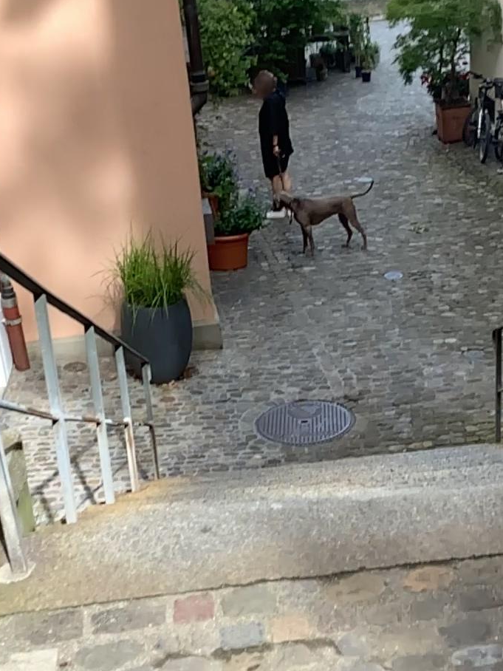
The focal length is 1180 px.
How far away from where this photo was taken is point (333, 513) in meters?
3.15

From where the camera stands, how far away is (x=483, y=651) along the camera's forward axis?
2.56 meters

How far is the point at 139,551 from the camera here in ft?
10.1

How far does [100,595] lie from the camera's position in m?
2.84

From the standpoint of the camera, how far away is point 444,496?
10.4 feet
